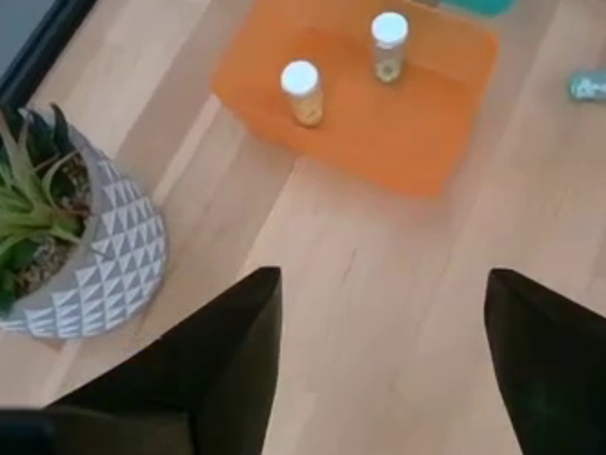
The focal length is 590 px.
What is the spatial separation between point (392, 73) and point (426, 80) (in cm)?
3.3

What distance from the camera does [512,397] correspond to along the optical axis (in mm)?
92

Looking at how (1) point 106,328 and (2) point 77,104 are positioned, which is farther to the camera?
(2) point 77,104

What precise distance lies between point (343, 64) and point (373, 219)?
5.45 inches

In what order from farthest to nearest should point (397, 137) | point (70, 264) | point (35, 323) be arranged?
point (397, 137)
point (35, 323)
point (70, 264)

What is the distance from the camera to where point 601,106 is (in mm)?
456

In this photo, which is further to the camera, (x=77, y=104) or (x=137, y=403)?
(x=77, y=104)

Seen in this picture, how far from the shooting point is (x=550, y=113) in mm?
459

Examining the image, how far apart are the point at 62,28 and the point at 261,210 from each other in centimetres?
25.0

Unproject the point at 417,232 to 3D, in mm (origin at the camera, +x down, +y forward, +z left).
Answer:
(3, 446, -87)

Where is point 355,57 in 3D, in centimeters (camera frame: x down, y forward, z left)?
(-14.4, 49.2, -4.5)

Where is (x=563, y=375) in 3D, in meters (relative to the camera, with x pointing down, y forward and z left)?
(0.019, 0.074, -0.033)

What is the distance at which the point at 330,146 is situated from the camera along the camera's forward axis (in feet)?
1.402

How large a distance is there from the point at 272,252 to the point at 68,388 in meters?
0.179

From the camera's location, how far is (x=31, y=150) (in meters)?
0.333

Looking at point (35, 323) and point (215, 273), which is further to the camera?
point (215, 273)

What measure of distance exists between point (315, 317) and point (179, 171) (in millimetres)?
163

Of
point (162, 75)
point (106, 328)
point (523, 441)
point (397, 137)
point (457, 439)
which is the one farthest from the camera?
point (162, 75)

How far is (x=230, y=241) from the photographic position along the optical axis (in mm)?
461

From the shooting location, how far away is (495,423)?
40.2 cm

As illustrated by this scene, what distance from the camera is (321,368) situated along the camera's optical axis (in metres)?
0.426

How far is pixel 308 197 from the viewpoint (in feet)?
1.522

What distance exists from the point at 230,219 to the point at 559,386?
15.79 inches
